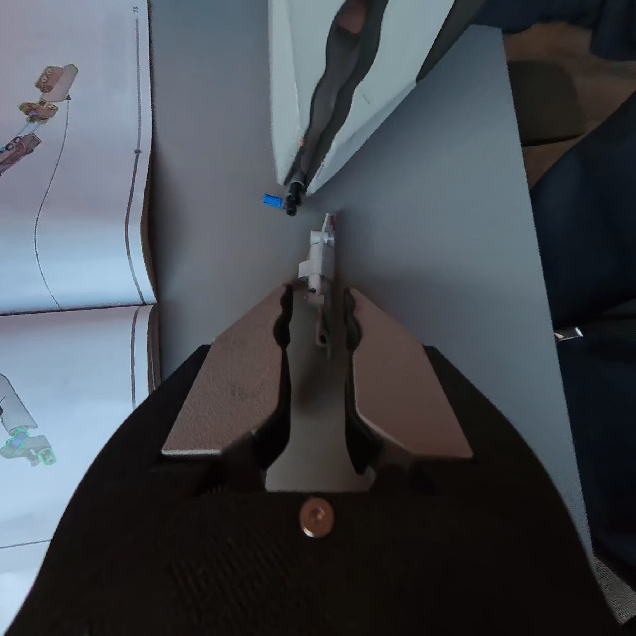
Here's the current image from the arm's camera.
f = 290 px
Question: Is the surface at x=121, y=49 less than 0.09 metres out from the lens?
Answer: no

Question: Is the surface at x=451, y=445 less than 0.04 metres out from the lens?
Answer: no

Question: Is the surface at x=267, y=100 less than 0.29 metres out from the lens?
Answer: yes

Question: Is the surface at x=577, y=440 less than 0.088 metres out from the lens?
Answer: no

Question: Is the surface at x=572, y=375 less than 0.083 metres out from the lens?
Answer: no

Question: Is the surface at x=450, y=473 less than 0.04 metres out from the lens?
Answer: no

